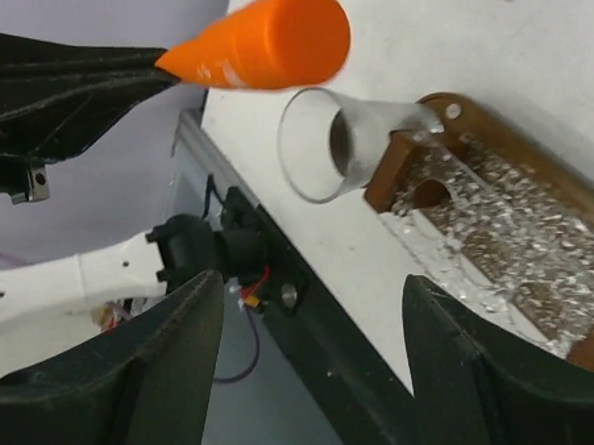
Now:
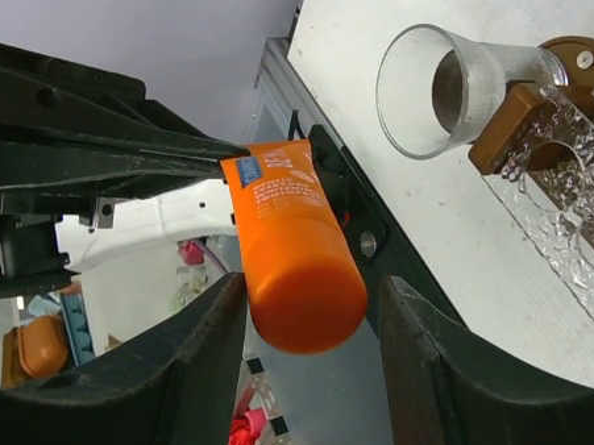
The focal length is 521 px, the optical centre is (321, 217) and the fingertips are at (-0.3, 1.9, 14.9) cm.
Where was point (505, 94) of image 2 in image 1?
[388, 142]
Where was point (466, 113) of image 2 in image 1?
[355, 159]
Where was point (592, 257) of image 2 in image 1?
[472, 273]
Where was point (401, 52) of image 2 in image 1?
[298, 111]
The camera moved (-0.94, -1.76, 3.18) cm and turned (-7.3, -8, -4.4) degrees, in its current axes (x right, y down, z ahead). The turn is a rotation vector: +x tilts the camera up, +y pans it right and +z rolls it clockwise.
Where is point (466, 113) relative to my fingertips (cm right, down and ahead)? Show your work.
In image 1: (355, 159)
Lens distortion: small
With the camera's turn undone = (355, 159) rotated by (7.3, 8, 4.4) degrees = (438, 94)
Shift in x = 438 − 466 = -28 px
Pixels from centre = 438 − 321 = 117 px
Depth = (focal length × move right − pixels from centre × move ahead) ÷ shift = (521 × (-0.94) − 117 × 3.18) ÷ (-28) = (-489.74 − 372.06) ÷ (-28) = -861.8 ÷ (-28) = 30.8 cm
Right of the camera = (x − centre x) × depth ÷ focal length = (466 − 321) × 30.8 ÷ 521 = 8.6 cm
Down from the camera = (y − centre y) × depth ÷ focal length = (113 − 217) × 30.8 ÷ 521 = -6.1 cm
Offset = (right, down, depth) − fingertips = (8.6, -6.1, 30.8) − (-0.3, 1.9, 14.9) = (8.9, -8.0, 15.9) cm
Would the fingertips close on that exact spot? no
